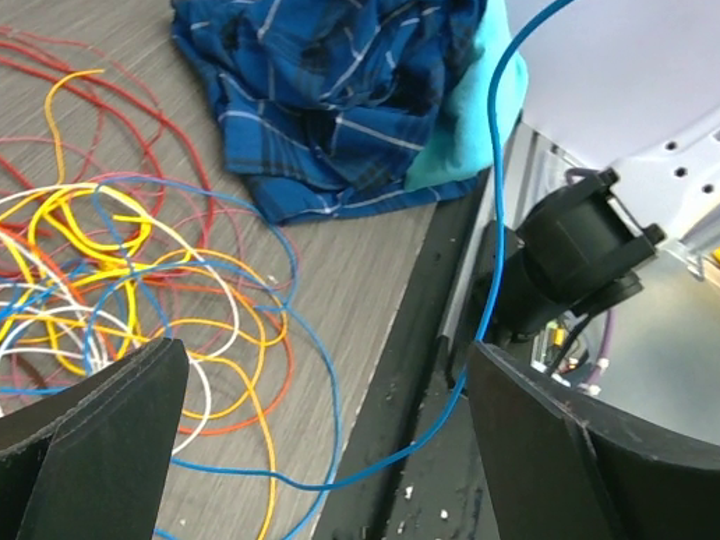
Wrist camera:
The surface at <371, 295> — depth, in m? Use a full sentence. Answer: The surface at <371, 295> sits 0.433 meters from the camera.
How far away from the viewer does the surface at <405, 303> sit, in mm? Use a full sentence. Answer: The camera is separated from the surface at <405, 303> by 453 millimeters.
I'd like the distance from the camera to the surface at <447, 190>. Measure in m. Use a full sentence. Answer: The camera sees the surface at <447, 190> at a depth of 0.544 meters.
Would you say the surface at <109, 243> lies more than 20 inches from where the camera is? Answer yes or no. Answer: no
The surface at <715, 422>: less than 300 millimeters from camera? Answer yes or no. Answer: no
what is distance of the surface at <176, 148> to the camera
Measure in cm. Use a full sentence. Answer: From where the picture was taken, the surface at <176, 148> is about 41.9 centimeters away.
